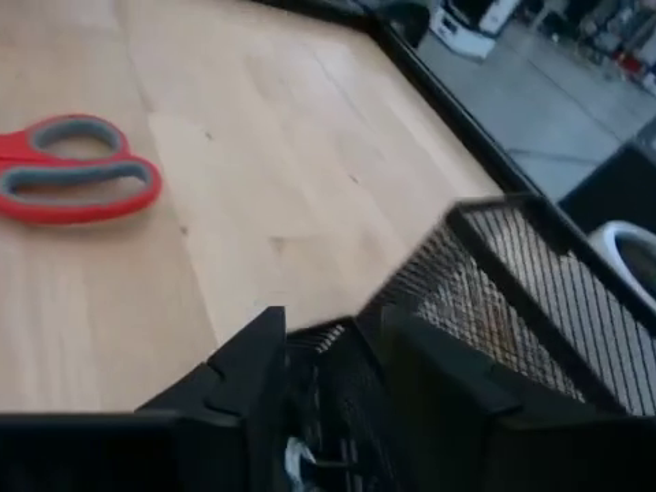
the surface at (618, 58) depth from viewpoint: 398 centimeters
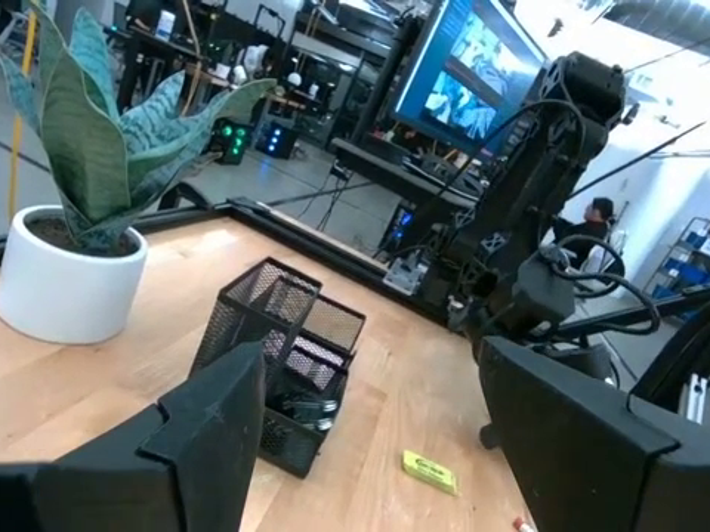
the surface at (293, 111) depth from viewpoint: 525 centimeters
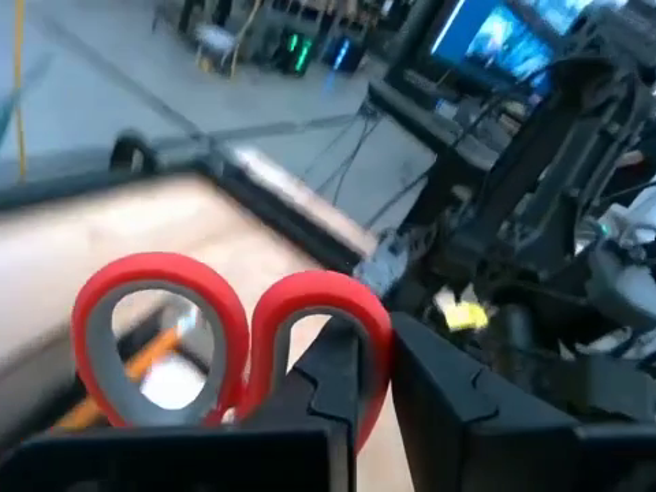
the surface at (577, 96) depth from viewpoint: 42 centimeters
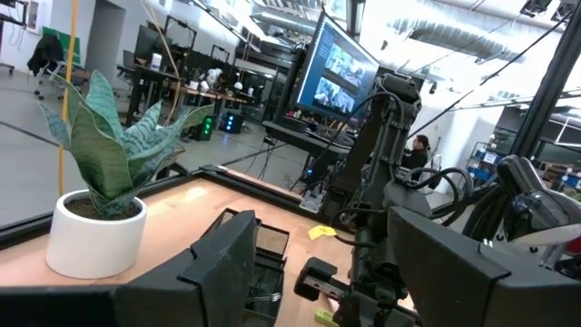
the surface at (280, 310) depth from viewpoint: 40 centimeters
